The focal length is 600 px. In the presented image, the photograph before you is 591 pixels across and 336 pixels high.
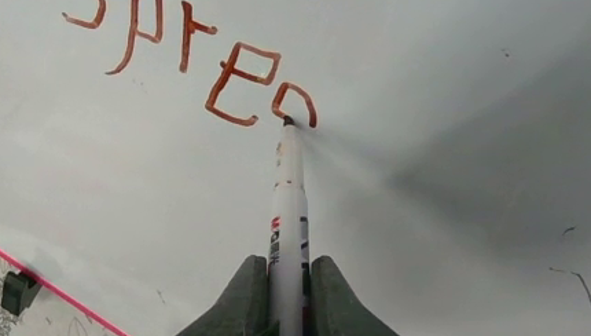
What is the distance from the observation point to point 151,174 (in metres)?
0.238

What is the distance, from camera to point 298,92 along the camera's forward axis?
178 millimetres

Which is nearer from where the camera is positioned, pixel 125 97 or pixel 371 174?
pixel 371 174

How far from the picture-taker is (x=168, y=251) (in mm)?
267

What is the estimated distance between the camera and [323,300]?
0.109 metres

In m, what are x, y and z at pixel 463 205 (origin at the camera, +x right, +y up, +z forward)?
(0.049, -0.011, 0.173)

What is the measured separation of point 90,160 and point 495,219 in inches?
6.62

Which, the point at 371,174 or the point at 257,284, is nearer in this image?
the point at 257,284

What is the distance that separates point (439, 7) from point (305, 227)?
62 millimetres

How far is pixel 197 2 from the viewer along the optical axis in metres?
0.177

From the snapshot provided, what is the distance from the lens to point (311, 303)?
4.75 inches

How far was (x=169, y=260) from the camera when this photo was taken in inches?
10.70

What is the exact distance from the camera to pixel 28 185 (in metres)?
0.294

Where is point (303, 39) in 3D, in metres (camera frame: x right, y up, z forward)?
(0.002, 0.035, 0.166)

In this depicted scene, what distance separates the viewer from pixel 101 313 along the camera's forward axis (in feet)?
1.129

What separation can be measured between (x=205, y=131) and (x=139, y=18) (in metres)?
0.043

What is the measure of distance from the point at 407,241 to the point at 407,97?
0.054 metres

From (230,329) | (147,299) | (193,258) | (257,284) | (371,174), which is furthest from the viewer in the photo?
(147,299)

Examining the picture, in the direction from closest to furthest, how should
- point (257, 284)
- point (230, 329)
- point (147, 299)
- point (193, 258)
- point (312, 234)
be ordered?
point (230, 329) → point (257, 284) → point (312, 234) → point (193, 258) → point (147, 299)

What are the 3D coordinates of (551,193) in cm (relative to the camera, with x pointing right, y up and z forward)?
(6.8, -0.7, 15.7)

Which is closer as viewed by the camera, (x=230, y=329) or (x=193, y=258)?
(x=230, y=329)

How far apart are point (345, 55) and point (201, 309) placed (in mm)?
168

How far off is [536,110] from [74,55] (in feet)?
0.522
